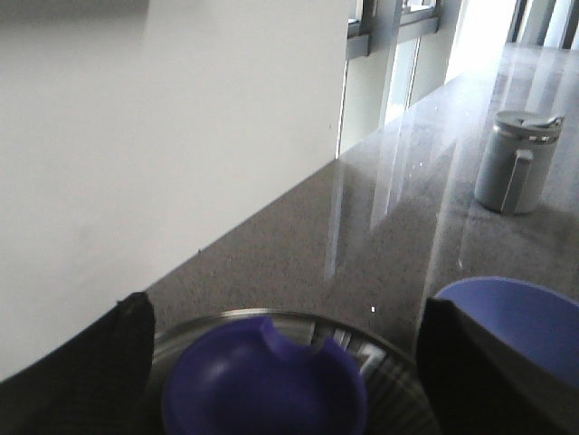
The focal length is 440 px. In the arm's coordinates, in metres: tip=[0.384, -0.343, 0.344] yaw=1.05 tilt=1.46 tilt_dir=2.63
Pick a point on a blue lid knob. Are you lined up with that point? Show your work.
Blue lid knob: pixel (261, 381)
Spot straight below the gripper: below the image
Offset right in the image ≈ -0.010 m
Offset up in the image ≈ 0.045 m
Image right, in the arm's axes = (cos(yaw), sin(yaw)) = (cos(1.05), sin(1.05)) = (0.498, 0.867)
Image up, in the arm's axes = (-sin(yaw), cos(yaw)) = (-0.867, 0.498)
Move = offset right × image right + offset up × image up = -0.010 × (0.498, 0.867) + 0.045 × (-0.867, 0.498) = (-0.044, 0.014) m
Target = tip + move = (0.384, -0.343) + (-0.044, 0.014) = (0.340, -0.329) m
Distance to move = √((-0.044)² + 0.014²) = 0.046 m
Lined up (within 0.02 m)? 0.046 ≥ 0.02, so no
